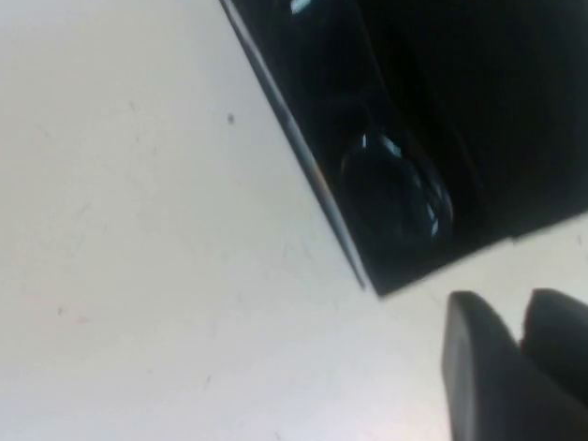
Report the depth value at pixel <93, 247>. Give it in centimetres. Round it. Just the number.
27

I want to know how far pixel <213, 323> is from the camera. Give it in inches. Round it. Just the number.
11

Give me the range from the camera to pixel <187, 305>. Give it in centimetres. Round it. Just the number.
28

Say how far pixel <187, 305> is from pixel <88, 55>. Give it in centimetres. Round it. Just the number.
13

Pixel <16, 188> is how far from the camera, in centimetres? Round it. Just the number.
27

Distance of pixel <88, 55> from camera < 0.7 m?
yes

